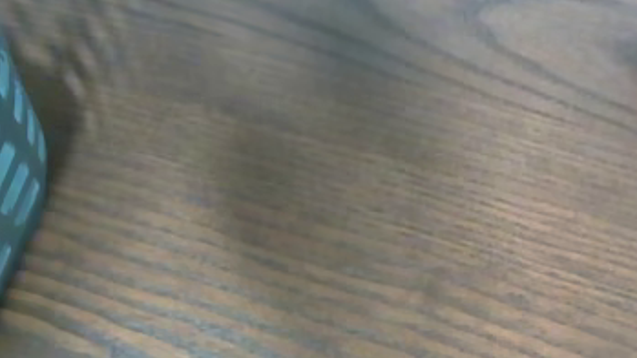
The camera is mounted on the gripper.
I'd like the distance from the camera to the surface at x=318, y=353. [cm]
It's roughly 31 centimetres from the lens.

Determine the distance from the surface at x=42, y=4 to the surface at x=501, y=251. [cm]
The distance is about 30 centimetres.

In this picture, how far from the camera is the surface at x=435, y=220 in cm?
The camera is 34 centimetres from the surface at x=435, y=220.

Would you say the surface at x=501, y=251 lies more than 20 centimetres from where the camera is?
yep

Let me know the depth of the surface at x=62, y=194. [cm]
It's about 31 centimetres away.

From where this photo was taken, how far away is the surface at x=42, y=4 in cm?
Roughly 35 centimetres.

